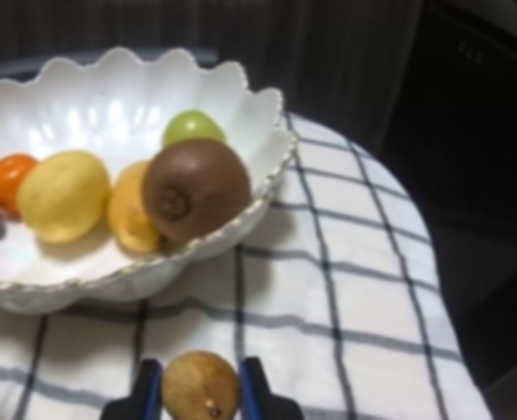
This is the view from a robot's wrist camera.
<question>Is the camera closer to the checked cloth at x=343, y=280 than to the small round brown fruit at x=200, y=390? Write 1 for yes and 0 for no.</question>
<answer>0</answer>
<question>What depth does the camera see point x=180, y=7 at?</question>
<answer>Around 65.4 centimeters.</answer>
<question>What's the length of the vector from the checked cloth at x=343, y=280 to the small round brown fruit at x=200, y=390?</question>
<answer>That's roughly 15.6 centimeters.</answer>
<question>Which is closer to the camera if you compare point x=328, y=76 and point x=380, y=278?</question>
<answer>That would be point x=380, y=278.</answer>
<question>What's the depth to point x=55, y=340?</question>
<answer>Depth: 17.1 centimeters.</answer>
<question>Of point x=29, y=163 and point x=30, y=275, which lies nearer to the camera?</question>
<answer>That's point x=30, y=275.</answer>
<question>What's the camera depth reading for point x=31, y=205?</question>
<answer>Looks like 18.0 centimeters.</answer>
